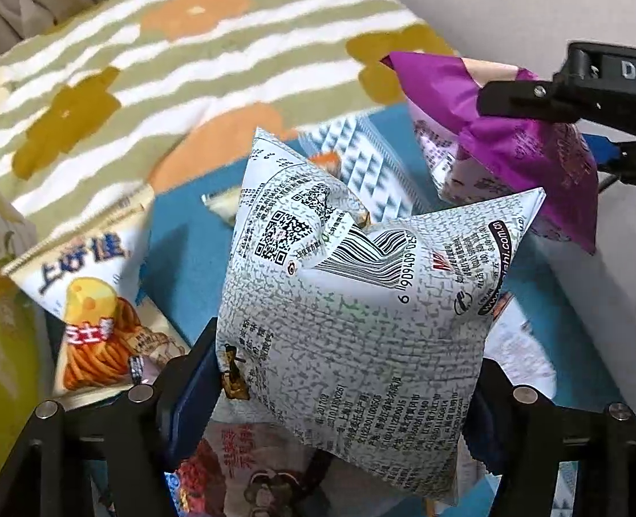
Taking depth into account, the surface at (379, 208) and the surface at (105, 154) are 479 mm apart.
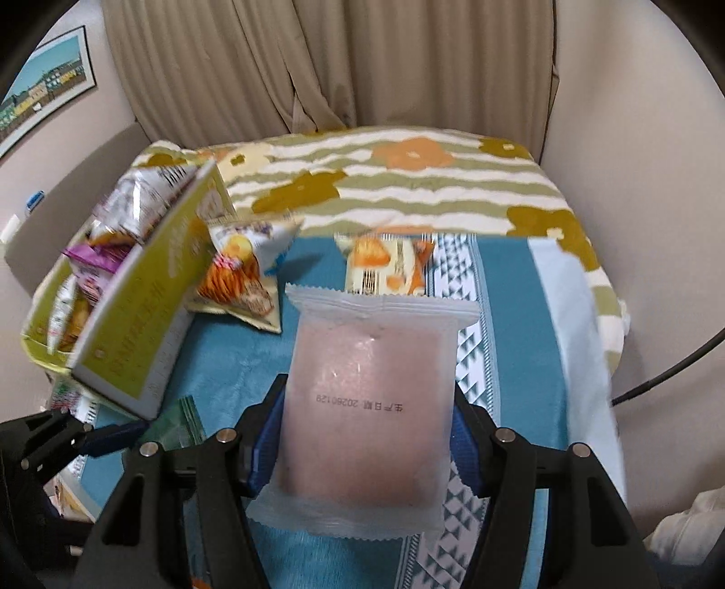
Taking depth into account, the surface at (488, 189) and the surface at (209, 267) are 734 mm apart.
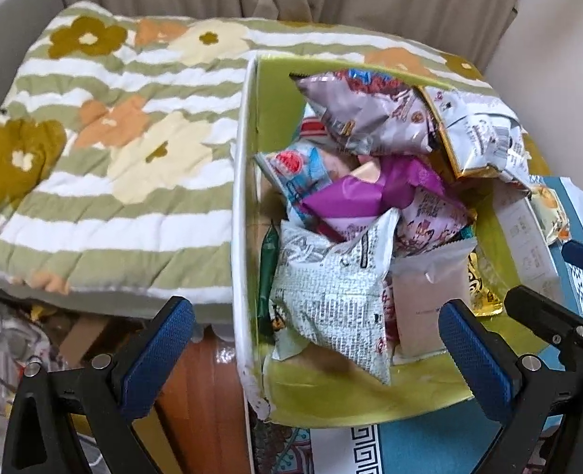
Taking depth into account, the surface at (556, 282) and the surface at (339, 14) are 1326 mm apart.
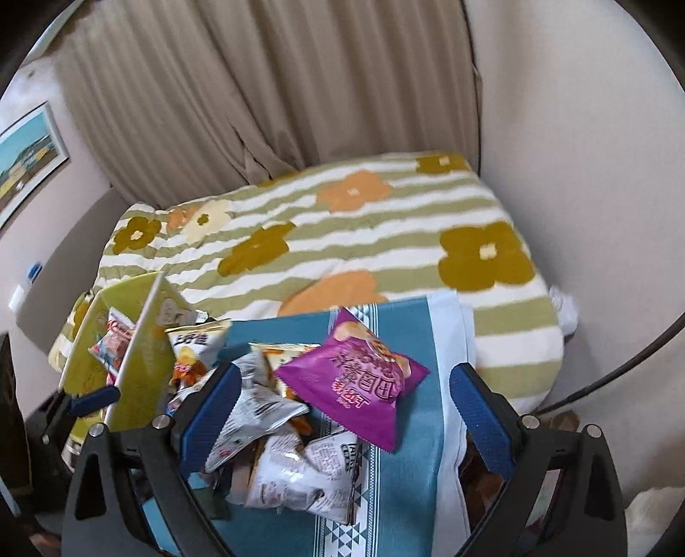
Taking depth into account, the surface at (358, 146) and the surface at (348, 259) are 748 mm apart.
